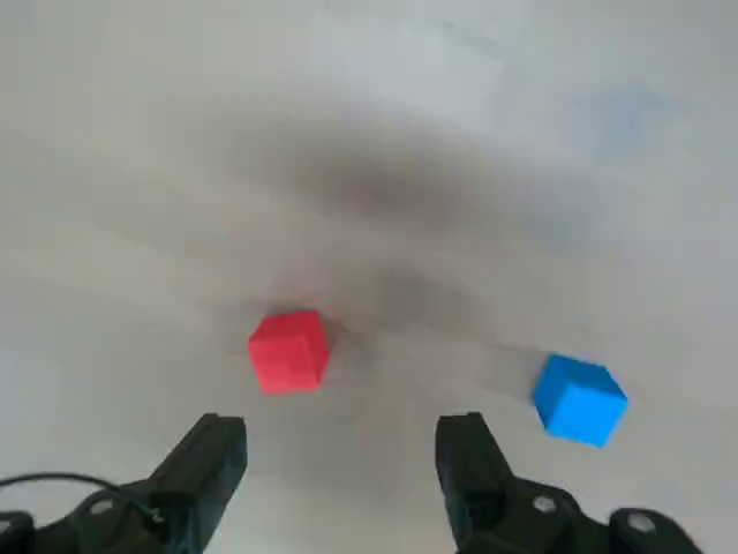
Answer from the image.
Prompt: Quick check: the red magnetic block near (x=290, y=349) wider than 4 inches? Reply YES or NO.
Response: NO

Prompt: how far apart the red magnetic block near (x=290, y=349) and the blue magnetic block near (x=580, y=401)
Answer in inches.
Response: They're about 6.5 inches apart.

